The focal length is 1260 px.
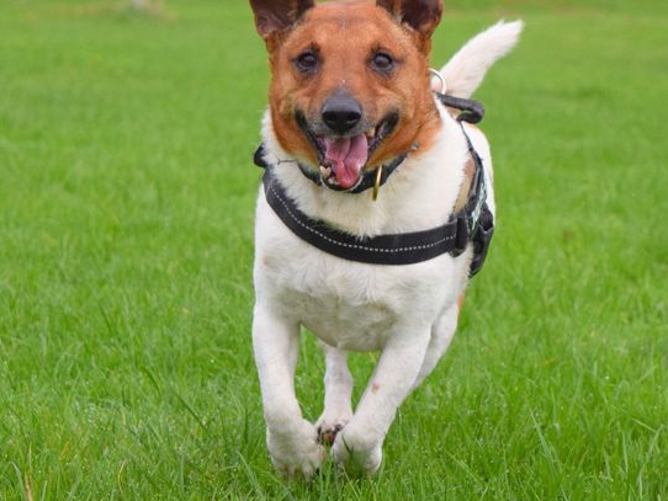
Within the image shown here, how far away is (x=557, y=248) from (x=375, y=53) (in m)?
2.85

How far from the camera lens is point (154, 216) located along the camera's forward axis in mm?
6486

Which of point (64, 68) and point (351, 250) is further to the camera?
point (64, 68)

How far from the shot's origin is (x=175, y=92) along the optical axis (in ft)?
38.9

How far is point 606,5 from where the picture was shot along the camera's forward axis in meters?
27.5

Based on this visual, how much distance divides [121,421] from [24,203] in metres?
3.12

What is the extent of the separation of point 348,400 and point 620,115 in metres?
8.20

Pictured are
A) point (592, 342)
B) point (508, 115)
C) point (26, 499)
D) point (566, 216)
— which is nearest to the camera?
point (26, 499)

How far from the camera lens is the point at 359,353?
15.3 feet

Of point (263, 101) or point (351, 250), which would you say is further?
point (263, 101)

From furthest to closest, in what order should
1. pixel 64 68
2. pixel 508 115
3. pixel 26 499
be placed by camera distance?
1. pixel 64 68
2. pixel 508 115
3. pixel 26 499

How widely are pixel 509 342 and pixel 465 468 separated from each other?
124cm

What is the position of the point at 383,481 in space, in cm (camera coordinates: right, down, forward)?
(14, 63, 345)

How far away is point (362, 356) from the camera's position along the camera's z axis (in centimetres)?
464

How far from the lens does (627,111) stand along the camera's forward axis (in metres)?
11.7

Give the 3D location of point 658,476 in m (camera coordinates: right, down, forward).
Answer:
(0.90, 0.63, 3.49)

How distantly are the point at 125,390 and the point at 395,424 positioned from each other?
0.86 m

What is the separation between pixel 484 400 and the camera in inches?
159

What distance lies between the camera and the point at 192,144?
8.88 m

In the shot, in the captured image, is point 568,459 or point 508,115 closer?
point 568,459

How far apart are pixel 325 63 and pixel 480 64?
1.22 metres

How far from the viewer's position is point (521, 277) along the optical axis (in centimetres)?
553

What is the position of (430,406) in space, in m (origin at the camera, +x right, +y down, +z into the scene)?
(0.31, 0.50, 4.05)
